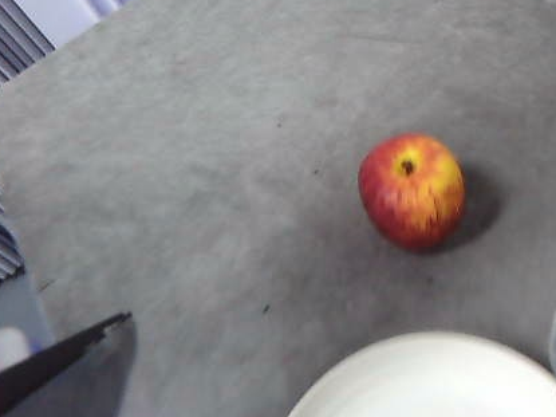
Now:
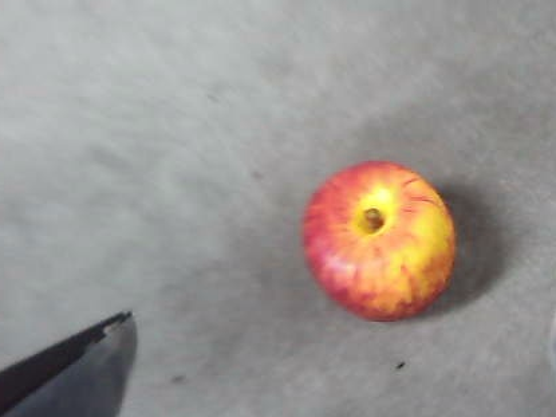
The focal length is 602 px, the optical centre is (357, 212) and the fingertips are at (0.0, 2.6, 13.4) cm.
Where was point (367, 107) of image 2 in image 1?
[394, 121]
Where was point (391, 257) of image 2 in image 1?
[422, 184]
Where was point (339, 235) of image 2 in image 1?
[385, 176]
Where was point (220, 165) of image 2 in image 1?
[288, 168]
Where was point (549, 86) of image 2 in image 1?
[523, 98]
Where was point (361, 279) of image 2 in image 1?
[402, 200]
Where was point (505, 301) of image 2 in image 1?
[502, 233]
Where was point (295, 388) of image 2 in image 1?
[354, 303]
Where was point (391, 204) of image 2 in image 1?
[419, 156]
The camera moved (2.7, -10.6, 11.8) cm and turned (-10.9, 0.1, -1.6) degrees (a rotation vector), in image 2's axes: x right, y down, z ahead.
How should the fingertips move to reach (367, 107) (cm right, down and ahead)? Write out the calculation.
Match in image 1: (394, 121)
Lens distortion: small
With the camera's turn undone = (394, 121) rotated by (10.9, -0.1, 1.6) degrees = (399, 0)
Parallax in y = 0 − 107 = -107 px
Pixels from centre = 0 − 212 = -212 px
Depth = (focal length × move down − pixels from centre × move ahead) ÷ parallax = (602 × (-10.6) − (-212) × 11.8) ÷ (-107) = (-6381.2 − (-2501.6)) ÷ (-107) = -3879.6 ÷ (-107) = 36.3 cm
Right of the camera = (x − centre x) × depth ÷ focal length = (367 − 357) × 36.3 ÷ 602 = 0.6 cm
Down from the camera = (y − centre y) × depth ÷ focal length = (107 − 212) × 36.3 ÷ 602 = -6.3 cm
From the fingertips = (right, down, depth) − fingertips = (0.6, -6.3, 36.3) − (0.0, 2.6, 13.4) = (0.6, -8.9, 22.9) cm
Between the fingers? no
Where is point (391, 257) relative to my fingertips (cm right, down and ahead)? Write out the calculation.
Match in image 1: (422, 184)
Lens distortion: small
With the camera's turn undone = (422, 184) rotated by (10.9, -0.1, 1.6) degrees = (425, 69)
Parallax in y = 69 − 257 = -188 px
Pixels from centre = 69 − 212 = -143 px
Depth = (focal length × move down − pixels from centre × move ahead) ÷ parallax = (602 × (-10.6) − (-143) × 11.8) ÷ (-188) = (-6381.2 − (-1687.4)) ÷ (-188) = -4693.8 ÷ (-188) = 25.0 cm
Right of the camera = (x − centre x) × depth ÷ focal length = (391 − 357) × 25.0 ÷ 602 = 1.4 cm
Down from the camera = (y − centre y) × depth ÷ focal length = (257 − 212) × 25.0 ÷ 602 = 1.9 cm
From the fingertips = (right, down, depth) − fingertips = (1.4, 1.9, 25.0) − (0.0, 2.6, 13.4) = (1.4, -0.7, 11.6) cm
Between the fingers? no
